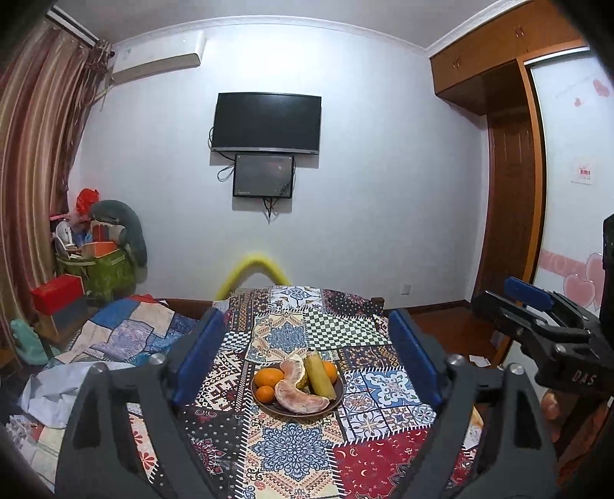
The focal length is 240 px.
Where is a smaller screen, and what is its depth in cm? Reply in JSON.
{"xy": [264, 175], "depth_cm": 145.9}
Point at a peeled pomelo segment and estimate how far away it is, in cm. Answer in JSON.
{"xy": [301, 399], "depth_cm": 36.6}
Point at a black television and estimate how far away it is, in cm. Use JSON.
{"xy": [267, 123], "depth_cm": 138.8}
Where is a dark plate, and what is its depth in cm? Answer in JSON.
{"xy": [340, 397], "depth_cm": 39.7}
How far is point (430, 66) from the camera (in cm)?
149.6
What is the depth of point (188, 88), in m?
1.288
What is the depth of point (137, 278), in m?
1.511
